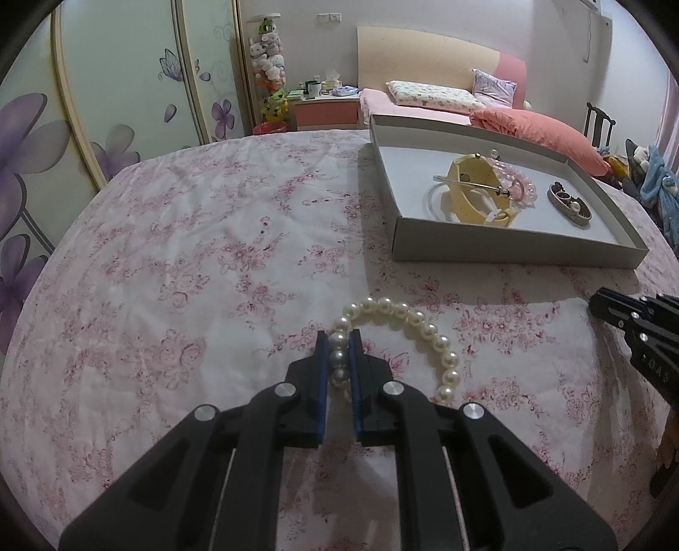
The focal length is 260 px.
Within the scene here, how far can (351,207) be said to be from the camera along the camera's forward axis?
0.200 metres

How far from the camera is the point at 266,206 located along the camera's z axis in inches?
8.01

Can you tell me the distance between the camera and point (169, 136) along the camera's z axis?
34.24 inches

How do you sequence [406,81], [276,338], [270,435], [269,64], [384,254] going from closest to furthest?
[270,435] → [276,338] → [384,254] → [269,64] → [406,81]

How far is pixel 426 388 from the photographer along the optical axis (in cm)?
11.2

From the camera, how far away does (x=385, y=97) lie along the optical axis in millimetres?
1455

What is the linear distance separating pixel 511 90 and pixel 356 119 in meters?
1.380

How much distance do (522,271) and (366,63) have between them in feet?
6.645

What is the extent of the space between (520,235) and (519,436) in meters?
0.118

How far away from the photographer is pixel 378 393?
3.08 inches

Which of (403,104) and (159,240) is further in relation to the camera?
(403,104)

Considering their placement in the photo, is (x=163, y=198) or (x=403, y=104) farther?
(x=403, y=104)

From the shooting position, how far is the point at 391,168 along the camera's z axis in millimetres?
239

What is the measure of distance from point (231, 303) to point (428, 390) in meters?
0.118

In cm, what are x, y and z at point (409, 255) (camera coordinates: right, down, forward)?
(4.3, -1.3, 15.6)

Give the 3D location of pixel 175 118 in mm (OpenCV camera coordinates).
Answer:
(-775, -751, 889)

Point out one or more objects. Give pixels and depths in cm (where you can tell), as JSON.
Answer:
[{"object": "pink floral cloth", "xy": [191, 254], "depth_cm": 17.2}, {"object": "white pearl bracelet", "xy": [425, 326]}, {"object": "tray", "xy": [509, 250], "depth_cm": 14.6}]

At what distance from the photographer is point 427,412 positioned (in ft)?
0.213
